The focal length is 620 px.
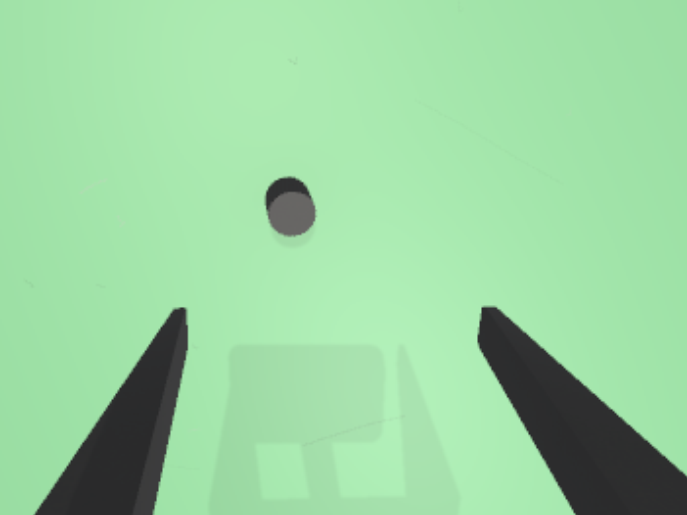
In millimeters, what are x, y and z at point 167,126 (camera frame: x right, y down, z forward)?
(-72, -53, 243)

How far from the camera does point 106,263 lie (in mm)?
263

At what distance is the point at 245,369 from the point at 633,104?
0.693 feet

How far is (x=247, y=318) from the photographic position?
0.944 feet

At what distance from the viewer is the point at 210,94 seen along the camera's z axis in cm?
24.1

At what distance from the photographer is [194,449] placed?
1.032 feet

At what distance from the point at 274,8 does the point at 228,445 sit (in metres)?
0.213

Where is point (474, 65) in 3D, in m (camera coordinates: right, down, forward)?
(0.053, -0.079, 0.257)

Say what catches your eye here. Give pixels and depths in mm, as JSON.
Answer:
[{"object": "cap", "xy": [290, 206], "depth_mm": 247}]

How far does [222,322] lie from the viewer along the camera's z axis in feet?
0.939

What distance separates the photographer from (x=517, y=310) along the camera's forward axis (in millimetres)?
313

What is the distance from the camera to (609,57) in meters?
0.267

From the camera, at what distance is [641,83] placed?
0.274 meters
